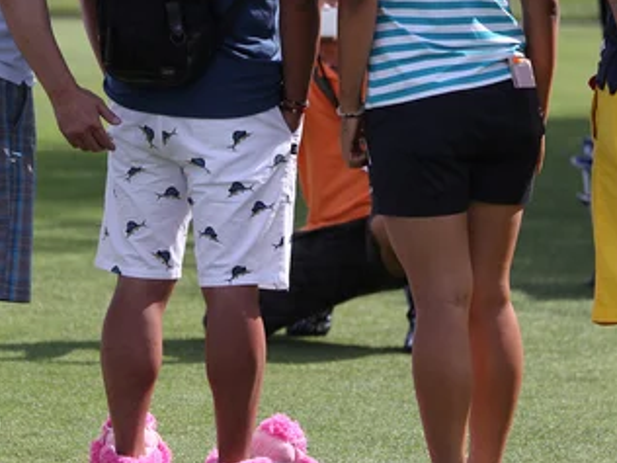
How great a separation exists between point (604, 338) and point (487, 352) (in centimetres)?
652

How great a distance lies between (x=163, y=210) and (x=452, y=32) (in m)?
1.09

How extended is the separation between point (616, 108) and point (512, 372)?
2.49 feet

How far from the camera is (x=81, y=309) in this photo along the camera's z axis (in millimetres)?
18820

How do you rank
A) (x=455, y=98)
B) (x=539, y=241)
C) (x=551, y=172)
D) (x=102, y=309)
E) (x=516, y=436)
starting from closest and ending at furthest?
(x=455, y=98) → (x=516, y=436) → (x=102, y=309) → (x=539, y=241) → (x=551, y=172)

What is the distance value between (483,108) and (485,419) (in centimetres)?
98

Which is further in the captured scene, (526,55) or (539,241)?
(539,241)

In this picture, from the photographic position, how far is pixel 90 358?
16.5m

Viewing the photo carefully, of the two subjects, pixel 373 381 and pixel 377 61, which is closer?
pixel 377 61

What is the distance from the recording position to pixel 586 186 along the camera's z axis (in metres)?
23.1

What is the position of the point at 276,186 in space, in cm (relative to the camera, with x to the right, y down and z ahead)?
(-8, -12, 1127)

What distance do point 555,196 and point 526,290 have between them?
20.6ft

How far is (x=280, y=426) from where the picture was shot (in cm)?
1158

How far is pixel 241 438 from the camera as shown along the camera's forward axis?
37.3 feet

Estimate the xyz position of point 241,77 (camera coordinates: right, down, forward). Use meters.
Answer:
(-0.17, -0.40, 11.11)

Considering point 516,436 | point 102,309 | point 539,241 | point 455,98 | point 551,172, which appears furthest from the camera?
point 551,172

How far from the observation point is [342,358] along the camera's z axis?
16.8 metres

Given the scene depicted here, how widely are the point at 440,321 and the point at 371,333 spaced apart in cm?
724

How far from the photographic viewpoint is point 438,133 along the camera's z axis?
10662 millimetres

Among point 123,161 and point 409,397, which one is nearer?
point 123,161

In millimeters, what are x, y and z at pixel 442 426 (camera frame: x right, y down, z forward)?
(339, 495, 10914)

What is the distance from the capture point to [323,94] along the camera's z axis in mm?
17280

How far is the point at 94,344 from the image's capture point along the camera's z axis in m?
17.2
